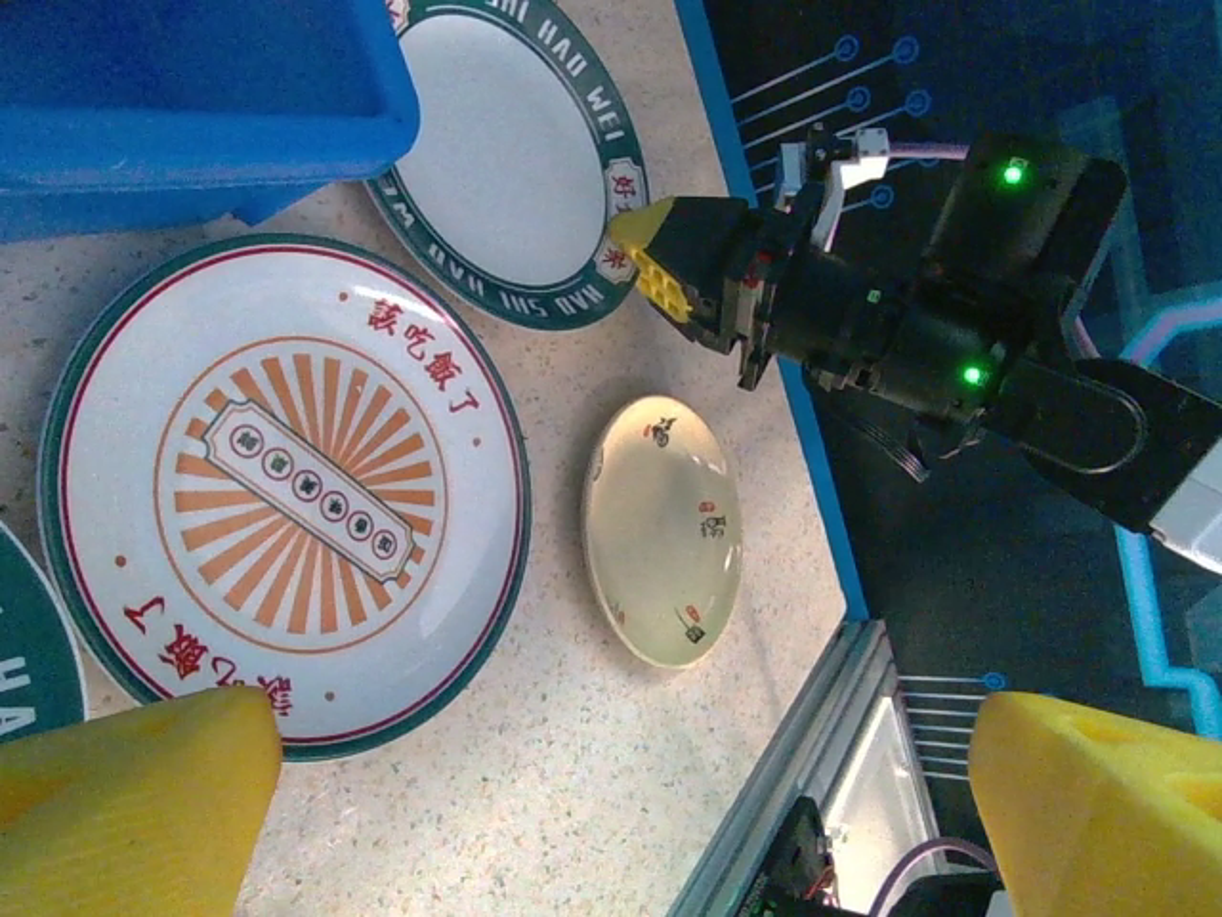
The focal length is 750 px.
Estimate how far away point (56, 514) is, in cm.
19.3
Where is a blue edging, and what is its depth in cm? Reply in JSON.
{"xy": [711, 71], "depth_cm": 57.8}
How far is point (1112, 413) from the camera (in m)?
0.28
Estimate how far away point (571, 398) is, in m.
0.39
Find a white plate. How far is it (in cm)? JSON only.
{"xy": [663, 520], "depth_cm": 43.7}
